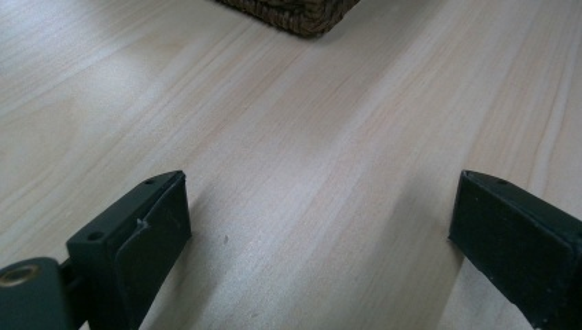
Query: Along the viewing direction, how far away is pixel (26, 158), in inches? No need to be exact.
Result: The camera is separated from pixel (26, 158) by 6 inches.
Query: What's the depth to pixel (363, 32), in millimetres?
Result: Pixel (363, 32) has a depth from the camera of 192 millimetres.
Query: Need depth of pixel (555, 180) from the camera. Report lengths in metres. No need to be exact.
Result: The distance between the lens and pixel (555, 180) is 0.14 metres.
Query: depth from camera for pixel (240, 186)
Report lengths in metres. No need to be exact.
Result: In camera coordinates, pixel (240, 186) has a depth of 0.14 metres.
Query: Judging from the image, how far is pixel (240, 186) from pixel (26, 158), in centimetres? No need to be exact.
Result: Measured in 3D, the distance from pixel (240, 186) to pixel (26, 158) is 11 centimetres.
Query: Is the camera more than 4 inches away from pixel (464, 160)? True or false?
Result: true
